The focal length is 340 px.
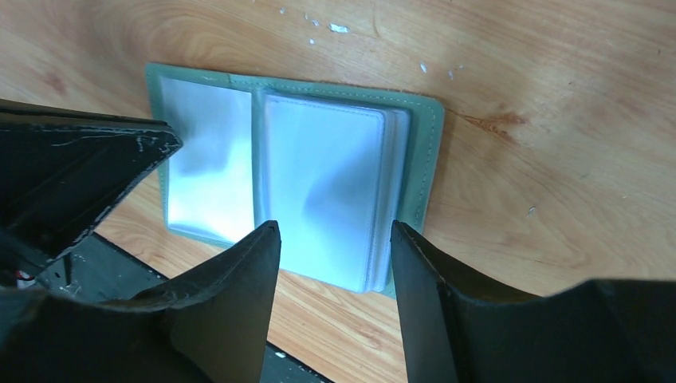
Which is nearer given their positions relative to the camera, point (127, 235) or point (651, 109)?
point (651, 109)

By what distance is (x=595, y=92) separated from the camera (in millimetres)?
117

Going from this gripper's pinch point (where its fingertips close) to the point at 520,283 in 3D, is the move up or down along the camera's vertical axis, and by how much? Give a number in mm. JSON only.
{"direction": "down", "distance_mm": 26}

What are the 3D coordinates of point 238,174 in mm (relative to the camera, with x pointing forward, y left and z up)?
(182, 51, 8)

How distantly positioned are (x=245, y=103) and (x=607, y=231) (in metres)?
0.165

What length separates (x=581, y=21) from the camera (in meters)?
0.110

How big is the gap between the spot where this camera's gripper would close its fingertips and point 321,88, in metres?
0.062

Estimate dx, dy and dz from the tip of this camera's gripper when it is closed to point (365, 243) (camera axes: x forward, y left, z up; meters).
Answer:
(0.014, -0.015, -0.008)

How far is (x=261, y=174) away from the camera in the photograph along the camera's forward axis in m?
0.172

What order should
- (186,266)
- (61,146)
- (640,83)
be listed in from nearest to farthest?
1. (640,83)
2. (61,146)
3. (186,266)

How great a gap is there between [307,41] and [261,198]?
7.9 centimetres

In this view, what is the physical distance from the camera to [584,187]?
13.0 centimetres

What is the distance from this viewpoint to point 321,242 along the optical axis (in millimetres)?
171

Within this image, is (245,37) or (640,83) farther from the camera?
(245,37)

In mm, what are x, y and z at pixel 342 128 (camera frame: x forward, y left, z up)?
(146, -3, 26)

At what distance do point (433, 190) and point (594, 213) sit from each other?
62mm

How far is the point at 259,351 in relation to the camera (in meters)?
0.111

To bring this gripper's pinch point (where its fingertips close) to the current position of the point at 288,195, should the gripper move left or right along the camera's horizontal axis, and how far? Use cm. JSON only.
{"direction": "left", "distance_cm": 2.2}

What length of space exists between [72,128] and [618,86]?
8.20 inches

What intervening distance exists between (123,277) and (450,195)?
0.270 metres

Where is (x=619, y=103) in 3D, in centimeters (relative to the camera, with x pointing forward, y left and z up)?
(11.5, -9.7, 2.9)

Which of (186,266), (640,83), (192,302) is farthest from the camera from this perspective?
(186,266)

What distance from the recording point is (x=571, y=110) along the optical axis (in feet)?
0.398

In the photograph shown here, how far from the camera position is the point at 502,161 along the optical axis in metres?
0.137

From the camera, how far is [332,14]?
13.8 cm

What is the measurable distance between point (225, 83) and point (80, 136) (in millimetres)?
67

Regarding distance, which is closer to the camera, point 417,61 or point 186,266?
point 417,61
